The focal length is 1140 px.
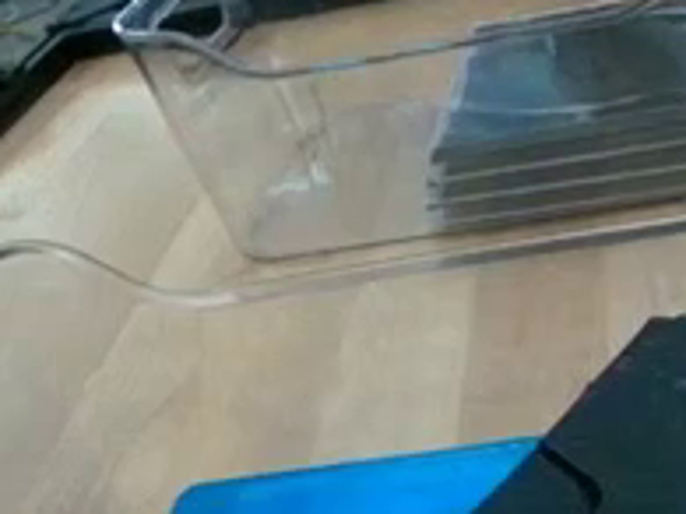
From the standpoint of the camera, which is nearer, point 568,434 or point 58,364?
point 568,434

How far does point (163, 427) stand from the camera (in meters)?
0.404

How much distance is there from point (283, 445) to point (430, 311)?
71 mm

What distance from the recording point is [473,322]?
397 mm

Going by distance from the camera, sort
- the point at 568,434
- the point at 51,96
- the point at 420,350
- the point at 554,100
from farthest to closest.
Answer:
the point at 51,96, the point at 554,100, the point at 420,350, the point at 568,434

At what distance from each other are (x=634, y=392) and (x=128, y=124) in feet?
1.945

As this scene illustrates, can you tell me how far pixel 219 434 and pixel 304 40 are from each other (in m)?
0.363

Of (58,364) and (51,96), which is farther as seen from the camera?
(51,96)

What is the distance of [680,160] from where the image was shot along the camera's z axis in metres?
0.416

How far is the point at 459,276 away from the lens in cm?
42.4

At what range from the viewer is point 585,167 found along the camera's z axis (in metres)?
0.425

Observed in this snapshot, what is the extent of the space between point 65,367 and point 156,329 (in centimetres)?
3.3

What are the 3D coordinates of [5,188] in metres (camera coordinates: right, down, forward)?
(-0.162, -0.036, 0.624)

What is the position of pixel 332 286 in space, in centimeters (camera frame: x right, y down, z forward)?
(-0.2, 1.1, 44.5)

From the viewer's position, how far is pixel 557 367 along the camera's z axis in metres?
0.361

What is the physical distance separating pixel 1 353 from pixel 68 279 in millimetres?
48

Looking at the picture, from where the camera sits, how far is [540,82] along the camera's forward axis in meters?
0.447

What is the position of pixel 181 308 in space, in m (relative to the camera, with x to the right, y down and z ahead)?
(-0.058, 0.018, 0.467)

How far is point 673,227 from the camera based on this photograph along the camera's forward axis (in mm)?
406

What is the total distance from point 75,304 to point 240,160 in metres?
0.094

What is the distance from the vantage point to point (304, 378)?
1.317 feet

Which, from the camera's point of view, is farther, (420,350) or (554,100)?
(554,100)

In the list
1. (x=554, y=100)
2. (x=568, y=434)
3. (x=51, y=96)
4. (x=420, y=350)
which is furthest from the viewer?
(x=51, y=96)
